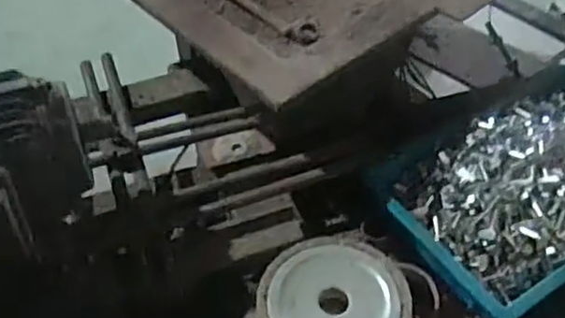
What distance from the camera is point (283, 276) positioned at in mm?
730

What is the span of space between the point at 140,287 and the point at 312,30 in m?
0.39

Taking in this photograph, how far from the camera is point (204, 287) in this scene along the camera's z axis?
0.84 metres

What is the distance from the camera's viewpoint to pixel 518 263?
0.74 metres

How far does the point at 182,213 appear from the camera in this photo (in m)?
0.85

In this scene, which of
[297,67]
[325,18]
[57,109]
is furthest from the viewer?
[325,18]

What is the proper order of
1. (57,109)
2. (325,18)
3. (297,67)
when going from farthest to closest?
(325,18) > (297,67) > (57,109)

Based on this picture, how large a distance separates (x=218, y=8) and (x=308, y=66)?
22.5 cm

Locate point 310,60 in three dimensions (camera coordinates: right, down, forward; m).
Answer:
(0.033, -0.117, 0.792)

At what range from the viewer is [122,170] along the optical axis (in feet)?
2.79

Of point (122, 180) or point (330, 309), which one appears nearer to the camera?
point (330, 309)

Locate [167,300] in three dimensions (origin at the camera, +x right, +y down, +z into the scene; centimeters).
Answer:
(-14.0, 17.3, 81.6)

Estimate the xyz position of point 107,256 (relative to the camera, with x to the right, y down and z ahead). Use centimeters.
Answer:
(-20.9, 11.7, 79.7)

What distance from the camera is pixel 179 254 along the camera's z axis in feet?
2.75

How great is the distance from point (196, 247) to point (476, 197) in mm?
351

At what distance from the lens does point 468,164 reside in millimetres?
822

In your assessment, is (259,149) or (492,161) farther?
(259,149)

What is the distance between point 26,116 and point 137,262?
0.23 meters

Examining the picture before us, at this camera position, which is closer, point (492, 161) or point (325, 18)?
point (492, 161)

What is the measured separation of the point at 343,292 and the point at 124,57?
2292 mm

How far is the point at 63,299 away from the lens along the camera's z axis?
0.75 meters

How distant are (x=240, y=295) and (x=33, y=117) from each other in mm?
340

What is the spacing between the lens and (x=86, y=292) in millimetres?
770
